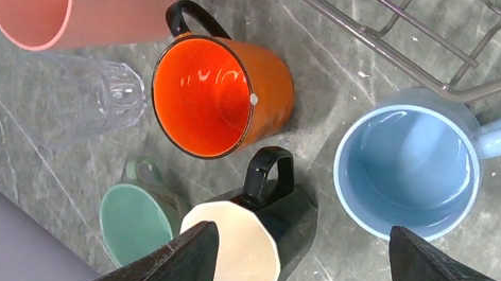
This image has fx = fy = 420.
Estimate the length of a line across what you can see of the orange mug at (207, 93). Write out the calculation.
Actual size ≈ 9.2 cm
Opposite edges: (175, 144), (241, 42)
Size in pixels = sqrt((241 - 175)^2 + (144 - 42)^2) = 121 px
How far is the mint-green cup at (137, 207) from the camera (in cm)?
42.5
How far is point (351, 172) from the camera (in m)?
0.307
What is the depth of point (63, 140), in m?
0.475
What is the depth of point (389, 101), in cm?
26.9
